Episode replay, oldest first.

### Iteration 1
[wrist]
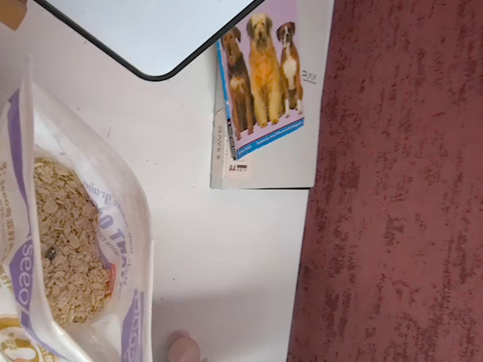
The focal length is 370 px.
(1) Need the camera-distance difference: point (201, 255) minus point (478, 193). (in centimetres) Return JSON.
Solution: {"value_cm": -12.6}
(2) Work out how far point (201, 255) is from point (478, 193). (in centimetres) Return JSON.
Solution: {"value_cm": 38.3}

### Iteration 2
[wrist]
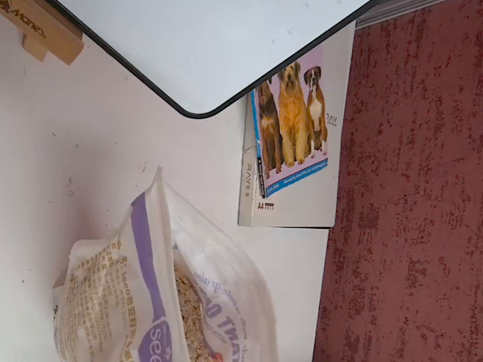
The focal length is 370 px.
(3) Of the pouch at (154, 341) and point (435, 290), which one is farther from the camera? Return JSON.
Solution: {"value": "point (435, 290)"}
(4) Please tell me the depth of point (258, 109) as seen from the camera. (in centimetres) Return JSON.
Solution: {"value_cm": 47.4}
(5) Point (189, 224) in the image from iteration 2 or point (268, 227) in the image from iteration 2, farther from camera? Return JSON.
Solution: {"value": "point (268, 227) in the image from iteration 2"}
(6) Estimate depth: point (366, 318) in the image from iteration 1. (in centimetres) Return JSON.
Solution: {"value_cm": 66.7}

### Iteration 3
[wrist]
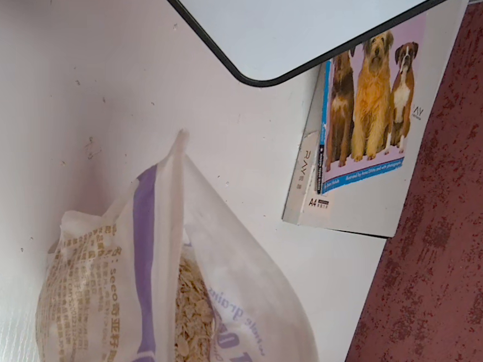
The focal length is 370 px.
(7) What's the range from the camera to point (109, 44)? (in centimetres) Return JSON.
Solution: {"value_cm": 27.1}
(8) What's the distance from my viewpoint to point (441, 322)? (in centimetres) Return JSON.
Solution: {"value_cm": 60.4}
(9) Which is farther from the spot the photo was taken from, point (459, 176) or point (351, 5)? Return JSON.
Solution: {"value": "point (459, 176)"}
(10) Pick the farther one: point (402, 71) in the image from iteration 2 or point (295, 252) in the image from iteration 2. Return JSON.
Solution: {"value": "point (402, 71) in the image from iteration 2"}

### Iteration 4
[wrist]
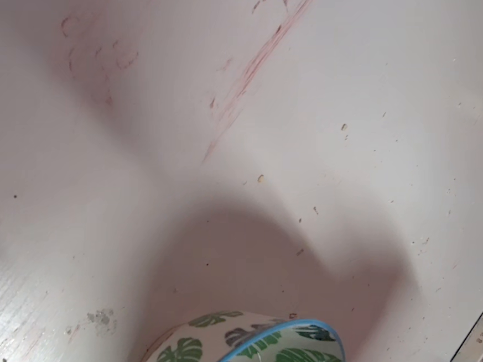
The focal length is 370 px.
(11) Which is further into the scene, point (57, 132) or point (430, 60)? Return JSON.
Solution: {"value": "point (430, 60)"}
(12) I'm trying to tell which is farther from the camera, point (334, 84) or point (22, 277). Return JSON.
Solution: {"value": "point (334, 84)"}
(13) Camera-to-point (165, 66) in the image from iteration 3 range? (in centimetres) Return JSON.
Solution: {"value_cm": 30.7}
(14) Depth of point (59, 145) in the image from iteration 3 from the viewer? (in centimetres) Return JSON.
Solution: {"value_cm": 25.1}
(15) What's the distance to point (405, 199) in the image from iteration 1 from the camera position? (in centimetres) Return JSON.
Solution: {"value_cm": 66.2}
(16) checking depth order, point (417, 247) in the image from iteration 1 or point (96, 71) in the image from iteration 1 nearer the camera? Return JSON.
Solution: {"value": "point (96, 71) in the image from iteration 1"}
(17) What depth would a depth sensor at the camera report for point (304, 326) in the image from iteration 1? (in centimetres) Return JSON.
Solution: {"value_cm": 72.6}
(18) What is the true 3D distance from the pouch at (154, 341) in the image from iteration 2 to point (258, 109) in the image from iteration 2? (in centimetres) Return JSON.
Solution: {"value_cm": 35.6}
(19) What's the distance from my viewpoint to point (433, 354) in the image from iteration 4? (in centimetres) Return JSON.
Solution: {"value_cm": 46.2}
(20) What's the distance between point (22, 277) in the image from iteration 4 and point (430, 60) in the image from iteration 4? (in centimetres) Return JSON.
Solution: {"value_cm": 26.0}
